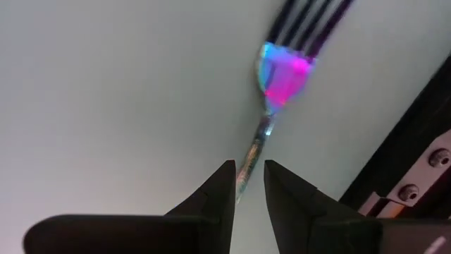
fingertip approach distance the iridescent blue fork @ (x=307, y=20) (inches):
0.3
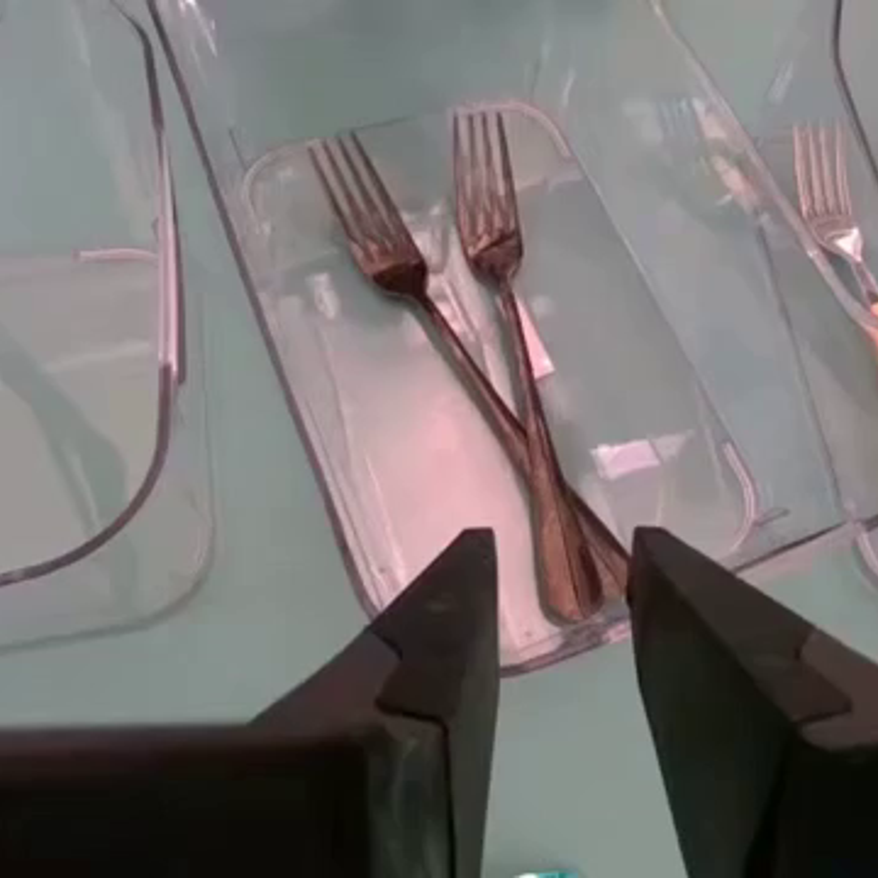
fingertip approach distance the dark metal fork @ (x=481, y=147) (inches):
10.7
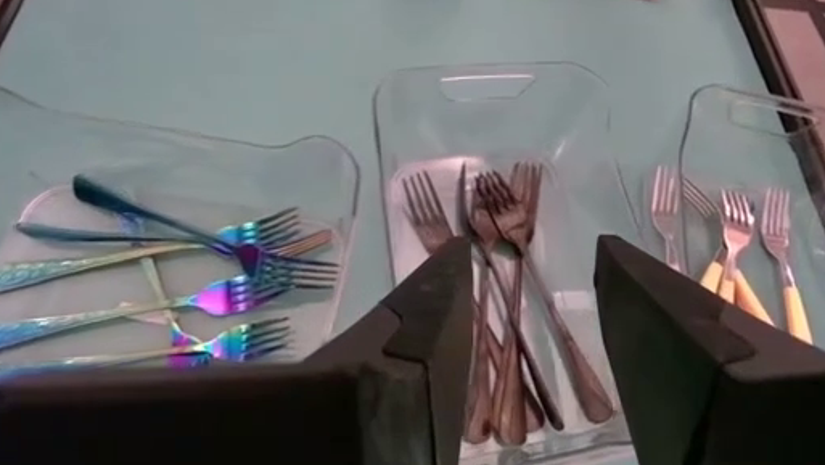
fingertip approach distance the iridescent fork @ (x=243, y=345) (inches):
7.8
